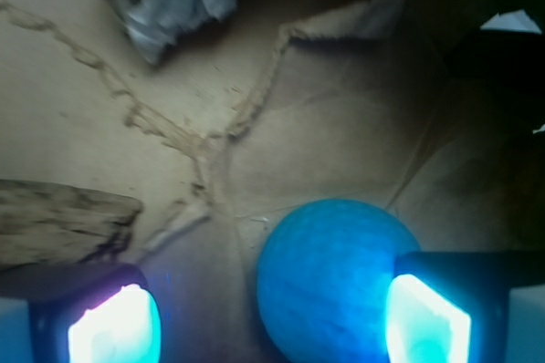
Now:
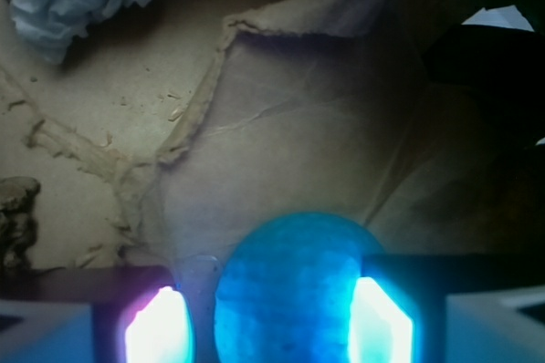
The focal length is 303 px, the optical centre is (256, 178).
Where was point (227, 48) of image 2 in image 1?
[282, 49]
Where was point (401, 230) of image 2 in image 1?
[425, 202]
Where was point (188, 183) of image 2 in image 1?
[247, 156]
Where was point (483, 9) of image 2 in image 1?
[497, 14]
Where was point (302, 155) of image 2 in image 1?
[339, 136]
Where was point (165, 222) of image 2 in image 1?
[229, 185]
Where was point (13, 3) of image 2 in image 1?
[129, 15]
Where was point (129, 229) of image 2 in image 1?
[201, 189]
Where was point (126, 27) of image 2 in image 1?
[201, 37]
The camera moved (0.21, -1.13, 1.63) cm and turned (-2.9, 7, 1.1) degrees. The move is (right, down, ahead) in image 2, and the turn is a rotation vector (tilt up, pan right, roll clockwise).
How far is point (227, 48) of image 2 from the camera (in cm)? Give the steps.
Match in image 1: (282, 49)
Lens distortion: small
With the camera's turn undone = (282, 49) rotated by (2.9, -7, -1.1) degrees = (242, 31)
Parallax in y = 31 - 48 = -17 px
Pixels from centre = 31 - 178 = -147 px
Depth = (focal length · move down - pixels from centre · move ahead) / parallax = (303 · (-1.13) - (-147) · 1.63) / (-17) = (-342.39 - (-239.61)) / (-17) = -102.78 / (-17) = 6.0 cm
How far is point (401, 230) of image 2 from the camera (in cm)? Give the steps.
Match in image 1: (425, 202)
Lens distortion: small
With the camera's turn undone = (425, 202) rotated by (2.9, -7, -1.1) degrees = (379, 183)
Parallax in y = 183 - 230 = -47 px
Pixels from centre = 183 - 178 = 5 px
Depth = (focal length · move down - pixels from centre · move ahead) / parallax = (303 · (-1.13) - 5 · 1.63) / (-47) = (-342.39 - 8.15) / (-47) = -350.54 / (-47) = 7.5 cm
